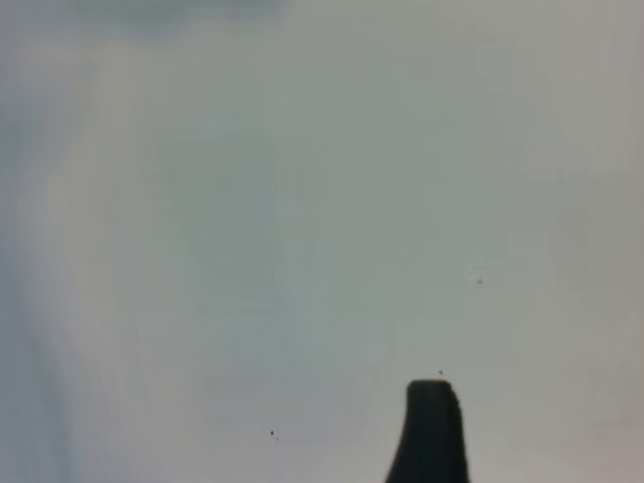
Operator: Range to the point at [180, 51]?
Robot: Approx. 308 millimeters.
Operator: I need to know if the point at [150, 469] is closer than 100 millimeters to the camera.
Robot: No.
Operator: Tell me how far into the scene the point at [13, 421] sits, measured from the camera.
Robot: Approx. 321 millimeters.
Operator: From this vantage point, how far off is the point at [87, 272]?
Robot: Approx. 316 millimeters.
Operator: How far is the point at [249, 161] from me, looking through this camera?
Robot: Approx. 318 millimeters.
